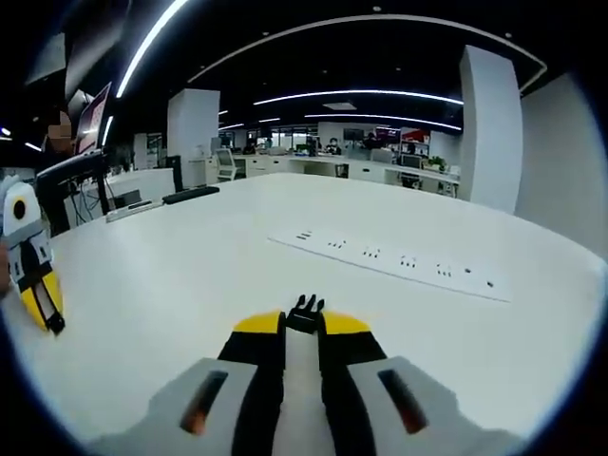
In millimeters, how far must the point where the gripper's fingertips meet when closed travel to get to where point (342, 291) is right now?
29

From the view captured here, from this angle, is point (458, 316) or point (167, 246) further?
point (167, 246)

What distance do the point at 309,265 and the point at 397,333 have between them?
0.10 metres

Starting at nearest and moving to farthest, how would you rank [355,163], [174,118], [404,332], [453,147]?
[404,332], [355,163], [174,118], [453,147]

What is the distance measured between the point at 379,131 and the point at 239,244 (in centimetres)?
556.3

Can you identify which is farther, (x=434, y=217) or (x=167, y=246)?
(x=434, y=217)

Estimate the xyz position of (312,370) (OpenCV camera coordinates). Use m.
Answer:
(0.005, 0.076, 0.084)

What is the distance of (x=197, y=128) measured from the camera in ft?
12.76

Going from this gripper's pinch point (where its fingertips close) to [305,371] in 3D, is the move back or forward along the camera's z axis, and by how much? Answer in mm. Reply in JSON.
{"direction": "back", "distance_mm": 44}

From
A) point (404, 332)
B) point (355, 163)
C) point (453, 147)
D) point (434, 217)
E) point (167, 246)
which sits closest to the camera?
point (404, 332)

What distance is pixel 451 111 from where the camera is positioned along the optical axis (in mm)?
3724

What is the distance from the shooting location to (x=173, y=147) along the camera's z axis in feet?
12.76

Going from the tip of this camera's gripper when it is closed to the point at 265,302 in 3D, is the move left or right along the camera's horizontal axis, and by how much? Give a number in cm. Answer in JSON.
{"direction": "left", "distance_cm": 3.8}

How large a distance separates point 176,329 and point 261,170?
2.89 m

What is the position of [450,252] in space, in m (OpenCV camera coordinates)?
(0.187, 0.034, 0.200)

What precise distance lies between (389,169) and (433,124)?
4.19 m

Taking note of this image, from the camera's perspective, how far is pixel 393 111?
14.732 feet

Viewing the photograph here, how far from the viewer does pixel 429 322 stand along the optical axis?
10.7 cm

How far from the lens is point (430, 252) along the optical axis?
0.664 feet

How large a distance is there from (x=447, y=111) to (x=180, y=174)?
723.6cm

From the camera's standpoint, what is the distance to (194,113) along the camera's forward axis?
3.72 metres

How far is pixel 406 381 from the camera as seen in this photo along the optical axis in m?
0.04

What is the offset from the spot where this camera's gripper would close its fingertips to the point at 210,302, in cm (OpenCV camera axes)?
(-8.0, 0.2, 0.1)

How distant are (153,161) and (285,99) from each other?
3.99 metres

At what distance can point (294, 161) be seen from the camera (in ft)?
8.75

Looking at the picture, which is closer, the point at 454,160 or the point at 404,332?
the point at 404,332

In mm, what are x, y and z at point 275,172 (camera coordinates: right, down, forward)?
(-389, -741, 2705)
